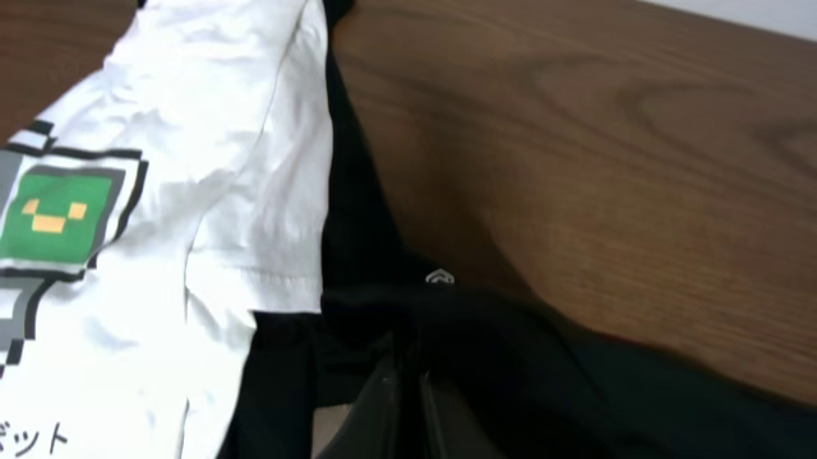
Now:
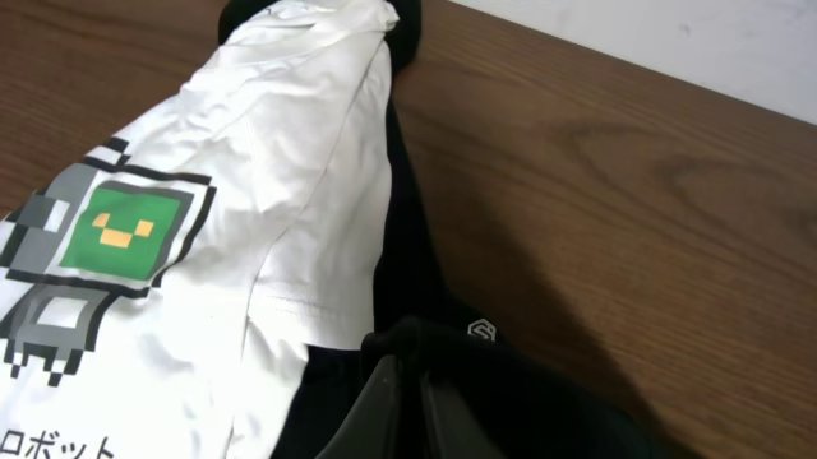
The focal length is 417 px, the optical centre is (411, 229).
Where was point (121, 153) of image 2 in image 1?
[47, 136]
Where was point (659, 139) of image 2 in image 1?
[620, 66]
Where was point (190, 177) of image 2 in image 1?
[120, 154]
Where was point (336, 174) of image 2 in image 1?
[272, 133]
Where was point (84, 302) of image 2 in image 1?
[19, 292]
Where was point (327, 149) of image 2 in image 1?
[261, 109]
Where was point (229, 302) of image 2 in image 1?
[166, 276]
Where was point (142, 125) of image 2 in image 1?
[66, 104]
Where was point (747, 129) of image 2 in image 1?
[715, 46]
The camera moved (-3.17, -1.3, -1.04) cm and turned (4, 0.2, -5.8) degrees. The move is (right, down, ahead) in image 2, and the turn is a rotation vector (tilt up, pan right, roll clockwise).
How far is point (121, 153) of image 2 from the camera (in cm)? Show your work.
Same point in image 1: (47, 136)
Lens distortion: small
With the camera's turn undone = (47, 136) rotated by (-4, -0.2, 5.8) degrees = (60, 130)
Disparity in x = 60 - 121 = -61 px
Pixels from centre = 60 - 411 = -351 px
Depth = (focal length * move right - pixels from centre * move ahead) / disparity = (417 * (-3.17) - (-351) * (-1.04)) / (-61) = (-1321.89 - 365.04) / (-61) = -1686.93 / (-61) = 27.7 cm
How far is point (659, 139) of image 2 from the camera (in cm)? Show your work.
Same point in image 1: (620, 66)
Lens distortion: small
With the camera's turn undone = (620, 66) rotated by (-4, -0.2, 5.8) degrees = (627, 120)
Disparity in x = 627 - 659 = -32 px
Pixels from centre = 627 - 411 = 216 px
Depth = (focal length * move right - pixels from centre * move ahead) / disparity = (417 * (-3.17) - 216 * (-1.04)) / (-32) = (-1321.89 - (-224.64)) / (-32) = -1097.25 / (-32) = 34.3 cm
